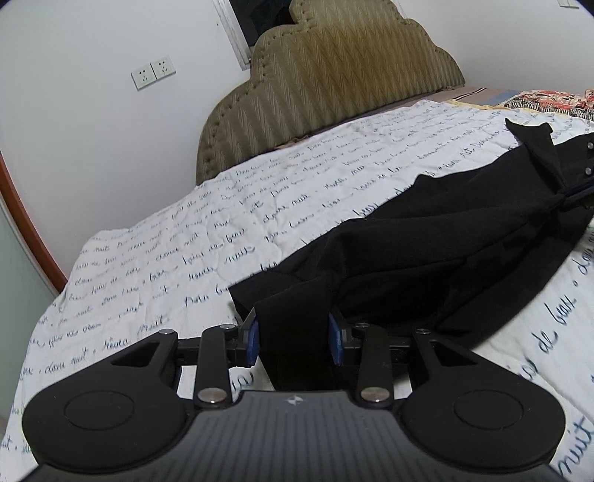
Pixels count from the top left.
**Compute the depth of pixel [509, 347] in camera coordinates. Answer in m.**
Maybe 0.134 meters.

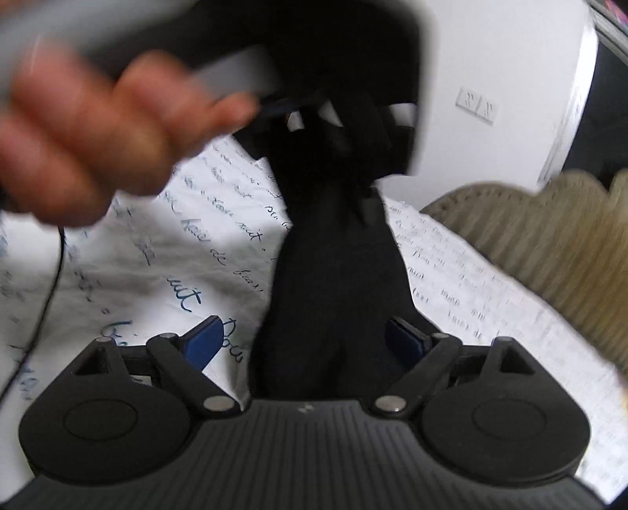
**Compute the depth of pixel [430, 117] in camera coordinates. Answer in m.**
Maybe 1.089 meters.

